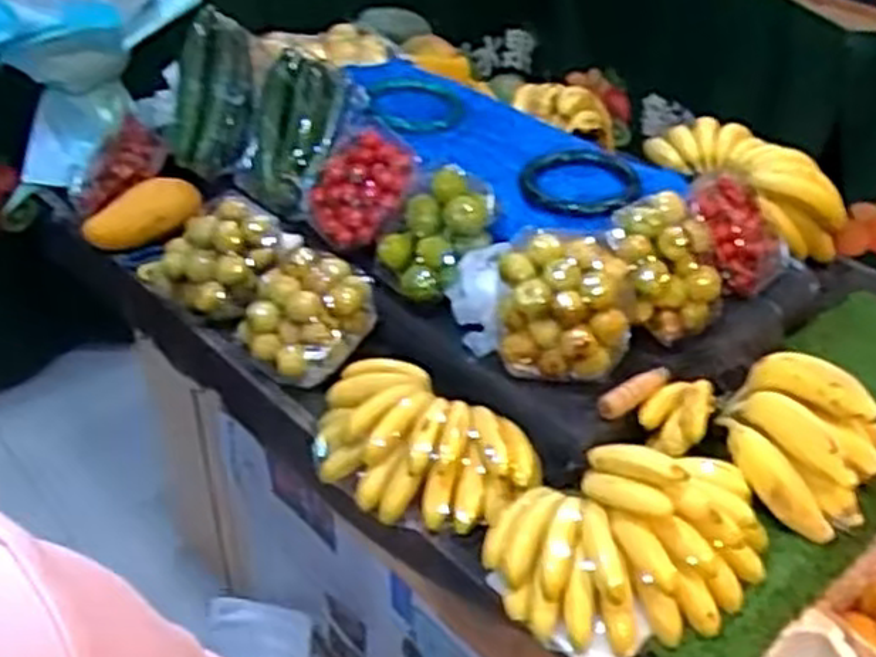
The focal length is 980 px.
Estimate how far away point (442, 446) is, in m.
0.962
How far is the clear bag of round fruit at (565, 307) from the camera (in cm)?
103.2
